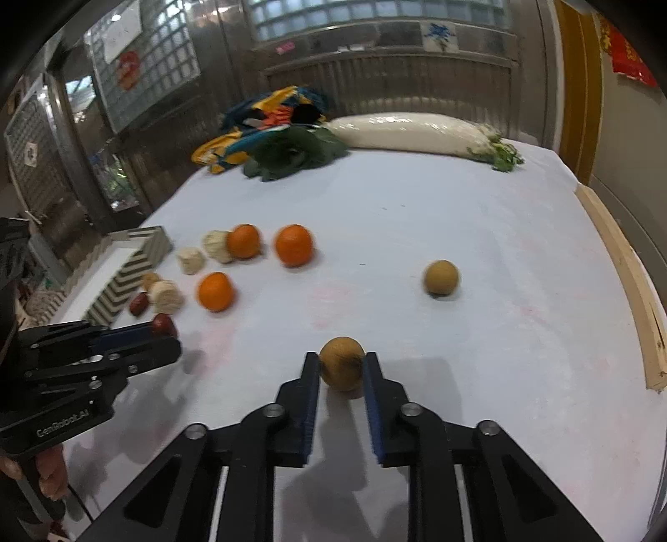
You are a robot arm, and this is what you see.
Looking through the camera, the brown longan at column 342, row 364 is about 0.126 m away.
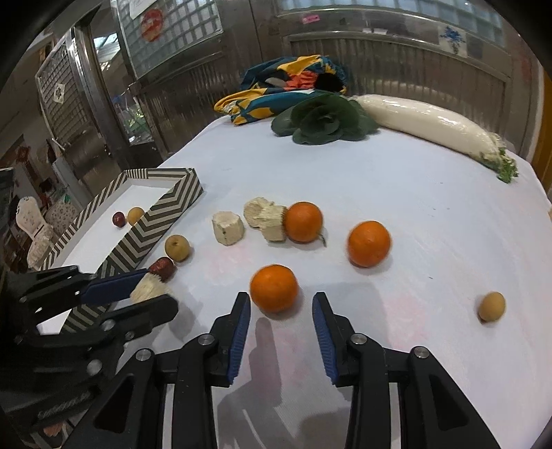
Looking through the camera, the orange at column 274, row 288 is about 0.125 m away.
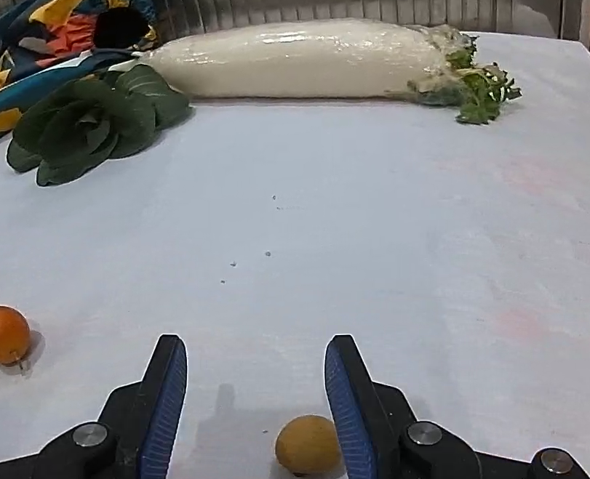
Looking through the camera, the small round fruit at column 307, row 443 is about 0.150 m away.
